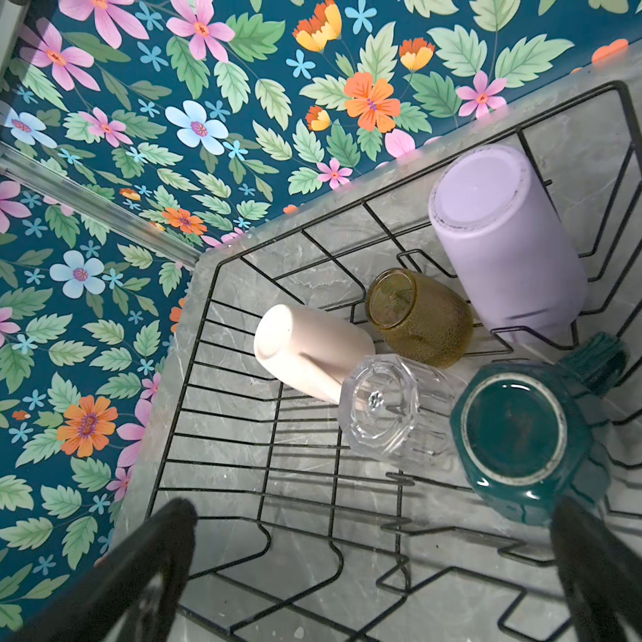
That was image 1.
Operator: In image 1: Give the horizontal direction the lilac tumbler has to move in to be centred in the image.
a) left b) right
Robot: a
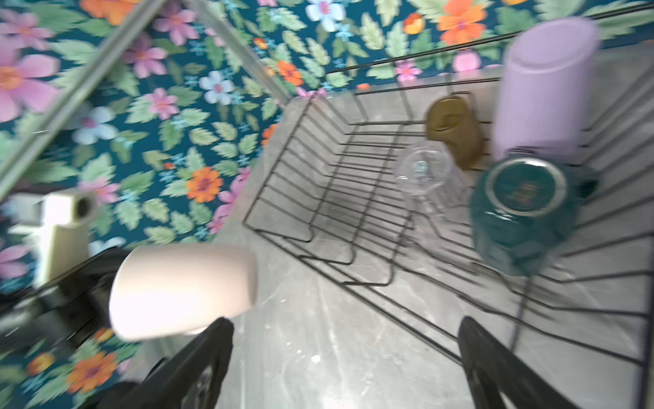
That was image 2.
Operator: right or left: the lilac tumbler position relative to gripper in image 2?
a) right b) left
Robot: a
